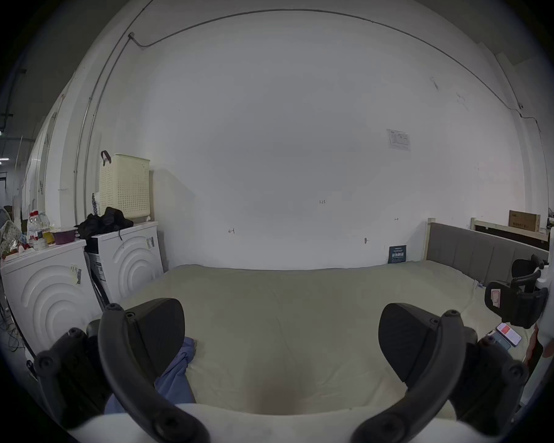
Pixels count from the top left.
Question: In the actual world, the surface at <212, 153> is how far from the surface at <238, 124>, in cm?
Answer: 28.5 cm

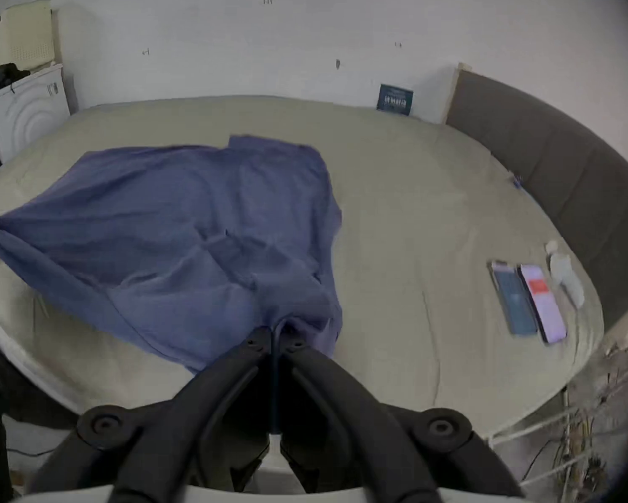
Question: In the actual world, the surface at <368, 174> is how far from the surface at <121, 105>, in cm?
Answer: 115.6 cm

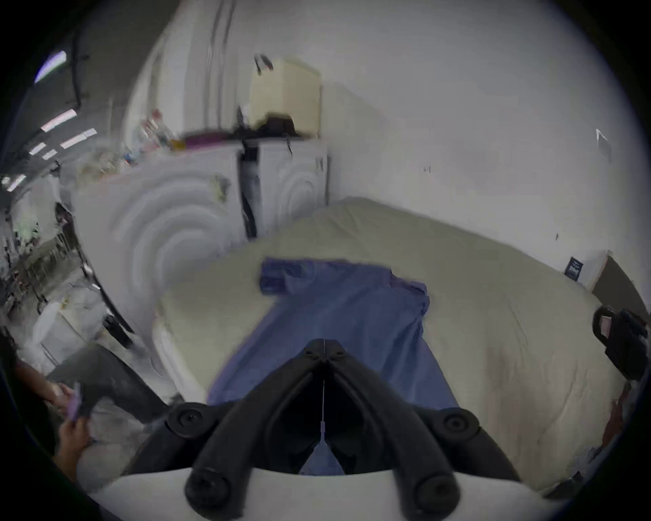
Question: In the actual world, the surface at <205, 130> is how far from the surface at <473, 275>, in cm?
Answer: 85.6 cm

